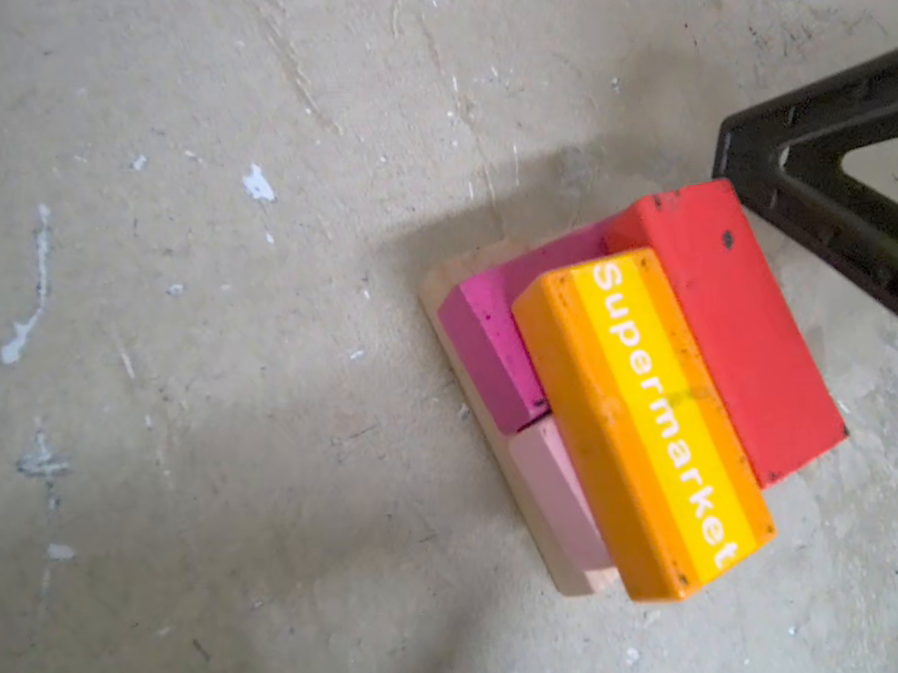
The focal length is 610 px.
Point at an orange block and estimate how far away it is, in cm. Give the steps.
Pixel: (664, 471)
Endpoints: (570, 454), (714, 393)
Size in pixels = sqrt((714 - 570)^2 + (454 - 393)^2) = 156 px
True size: about 3.0 cm
Distance from the camera = focal length * true size / size in pixels = 610 * 3.0 / 156 = 11.7 cm
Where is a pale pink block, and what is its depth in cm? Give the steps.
Pixel: (537, 444)
Endpoints: (528, 427), (588, 574)
Size in pixels = sqrt((588 - 528)^2 + (574 - 427)^2) = 159 px
True size: about 3.1 cm
Distance from the camera = focal length * true size / size in pixels = 610 * 3.1 / 159 = 11.9 cm
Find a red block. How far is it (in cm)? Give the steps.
Pixel: (688, 225)
Endpoints: (655, 195), (822, 453)
Size in pixels = sqrt((822 - 655)^2 + (453 - 195)^2) = 307 px
True size: about 6.1 cm
Distance from the camera = focal length * true size / size in pixels = 610 * 6.1 / 307 = 12.1 cm
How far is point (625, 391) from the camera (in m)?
0.11
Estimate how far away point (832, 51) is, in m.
0.27
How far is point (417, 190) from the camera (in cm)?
15.6
